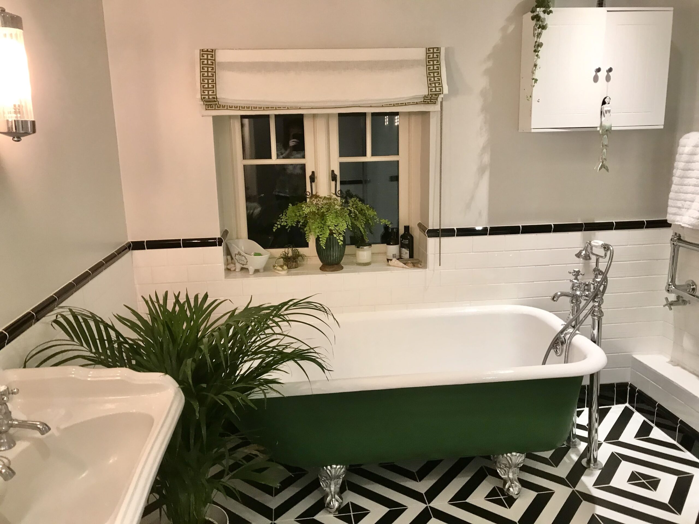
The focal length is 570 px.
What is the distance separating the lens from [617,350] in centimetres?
345

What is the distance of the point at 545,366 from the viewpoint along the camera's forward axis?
2.41m

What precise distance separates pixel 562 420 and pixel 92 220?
224 centimetres

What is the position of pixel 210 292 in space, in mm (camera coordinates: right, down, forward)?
(-759, 164, 3111)

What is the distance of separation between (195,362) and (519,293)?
2.06 meters

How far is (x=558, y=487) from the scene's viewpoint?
8.77 ft

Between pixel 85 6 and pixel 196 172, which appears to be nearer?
pixel 85 6

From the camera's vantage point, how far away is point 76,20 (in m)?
2.40

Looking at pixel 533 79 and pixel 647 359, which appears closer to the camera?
pixel 533 79

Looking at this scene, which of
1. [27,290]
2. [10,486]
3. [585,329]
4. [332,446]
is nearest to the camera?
[10,486]

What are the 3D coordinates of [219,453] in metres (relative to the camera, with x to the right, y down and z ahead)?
(-0.49, 0.72, 2.14)

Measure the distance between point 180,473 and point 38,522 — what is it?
26.7 inches

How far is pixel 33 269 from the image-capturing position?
188 centimetres

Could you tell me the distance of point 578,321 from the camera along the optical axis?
113 inches

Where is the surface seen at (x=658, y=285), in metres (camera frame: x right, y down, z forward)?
(1.83, 0.14, 3.39)

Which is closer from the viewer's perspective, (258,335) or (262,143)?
(258,335)

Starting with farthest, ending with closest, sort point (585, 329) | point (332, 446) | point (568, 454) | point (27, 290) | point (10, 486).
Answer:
point (585, 329) > point (568, 454) > point (332, 446) > point (27, 290) > point (10, 486)

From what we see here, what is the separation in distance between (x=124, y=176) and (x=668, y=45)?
2.83 metres

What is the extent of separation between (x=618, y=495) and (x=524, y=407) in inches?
25.8

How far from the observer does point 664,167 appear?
10.7 ft

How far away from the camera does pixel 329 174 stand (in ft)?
11.1

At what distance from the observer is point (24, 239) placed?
72.2 inches

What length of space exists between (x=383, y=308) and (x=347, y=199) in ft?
2.28
